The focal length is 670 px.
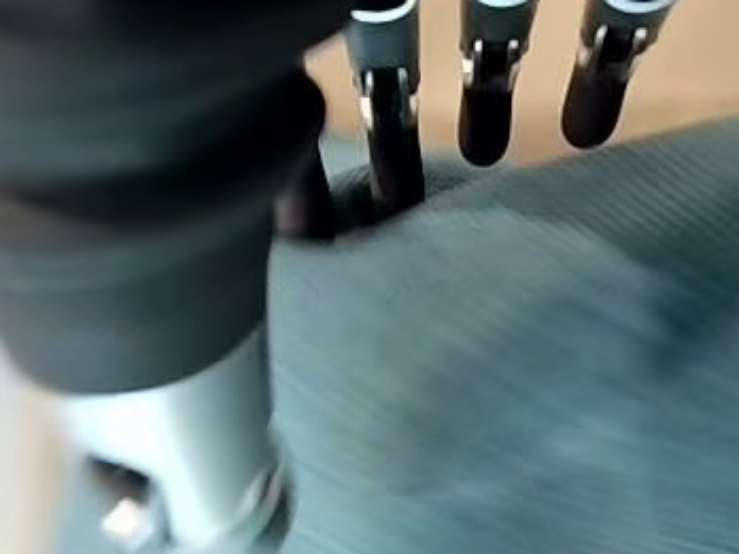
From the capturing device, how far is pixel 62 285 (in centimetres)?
5.8

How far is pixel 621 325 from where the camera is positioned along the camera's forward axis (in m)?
0.121

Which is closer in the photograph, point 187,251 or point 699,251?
point 187,251

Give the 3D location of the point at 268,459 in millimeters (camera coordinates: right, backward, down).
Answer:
(-14, -90, 25)

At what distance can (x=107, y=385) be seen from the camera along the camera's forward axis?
0.070 m

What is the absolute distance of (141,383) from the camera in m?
0.070

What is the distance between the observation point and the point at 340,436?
13.1cm

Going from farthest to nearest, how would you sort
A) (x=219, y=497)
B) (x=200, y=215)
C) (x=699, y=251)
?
(x=699, y=251), (x=219, y=497), (x=200, y=215)

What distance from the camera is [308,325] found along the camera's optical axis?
0.442ft

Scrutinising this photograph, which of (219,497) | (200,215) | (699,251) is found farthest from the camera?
(699,251)

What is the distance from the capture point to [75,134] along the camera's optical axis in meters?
0.048

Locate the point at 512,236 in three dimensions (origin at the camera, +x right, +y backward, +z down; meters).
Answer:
(0.027, -0.126, -0.007)

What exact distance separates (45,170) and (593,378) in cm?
10.0

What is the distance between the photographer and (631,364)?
0.120m

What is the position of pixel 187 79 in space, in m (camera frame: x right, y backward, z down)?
(-0.013, -0.048, -0.014)

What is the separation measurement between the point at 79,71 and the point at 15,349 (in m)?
0.035

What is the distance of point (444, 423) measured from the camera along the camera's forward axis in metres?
0.126

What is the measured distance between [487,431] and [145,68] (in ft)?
0.319

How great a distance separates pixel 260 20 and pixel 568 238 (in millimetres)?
87

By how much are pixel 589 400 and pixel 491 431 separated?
0.060 ft

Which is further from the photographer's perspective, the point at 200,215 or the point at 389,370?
the point at 389,370

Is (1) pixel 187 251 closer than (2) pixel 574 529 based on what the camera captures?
Yes

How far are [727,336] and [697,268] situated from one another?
1.3 centimetres
